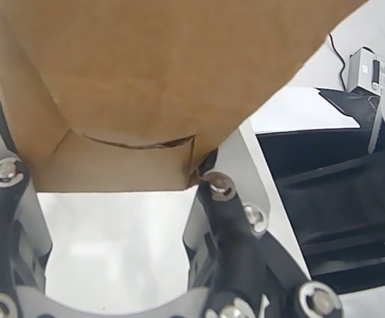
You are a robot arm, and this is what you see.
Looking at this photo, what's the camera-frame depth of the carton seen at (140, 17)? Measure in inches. Roughly 2.2 inches
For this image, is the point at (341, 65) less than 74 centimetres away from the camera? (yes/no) No
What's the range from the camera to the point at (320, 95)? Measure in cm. Roughly 85.3 centimetres
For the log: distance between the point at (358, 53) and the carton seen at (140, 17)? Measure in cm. Roughly 164.4 centimetres
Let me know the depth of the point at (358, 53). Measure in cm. Roughly 147.3 centimetres
